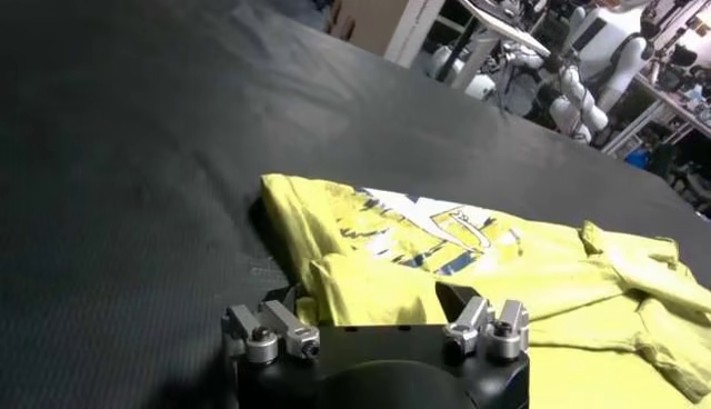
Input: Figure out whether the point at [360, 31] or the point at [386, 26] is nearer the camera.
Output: point at [386, 26]
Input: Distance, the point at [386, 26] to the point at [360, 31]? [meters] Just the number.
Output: 0.23
